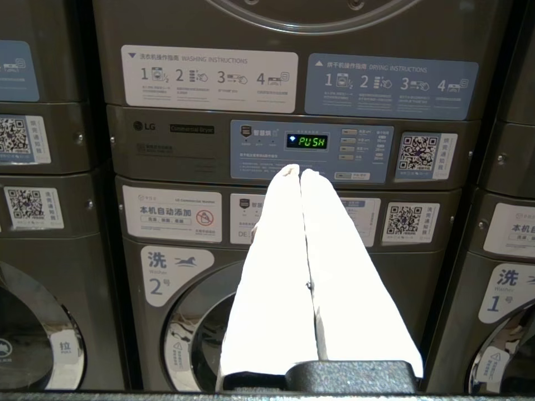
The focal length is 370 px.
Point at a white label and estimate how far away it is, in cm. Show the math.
Position in the image: (178, 77)
Endpoints: (123, 75), (296, 83)
Size in the image = sqrt((296 - 123)**2 + (83 - 75)**2) = 173 px
Physical size ~ 28.2 cm
Depth = focal length * physical size / size in the image = 370 * 28.2 / 173 = 60.3 cm
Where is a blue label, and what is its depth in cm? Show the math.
Position in the image: (358, 85)
Endpoints: (306, 83), (472, 92)
Size in the image = sqrt((472 - 306)**2 + (92 - 83)**2) = 166 px
Physical size ~ 28.1 cm
Depth = focal length * physical size / size in the image = 370 * 28.1 / 166 = 62.6 cm
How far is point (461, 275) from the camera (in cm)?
77.4
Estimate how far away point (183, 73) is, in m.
0.593
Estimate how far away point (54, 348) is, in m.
0.846
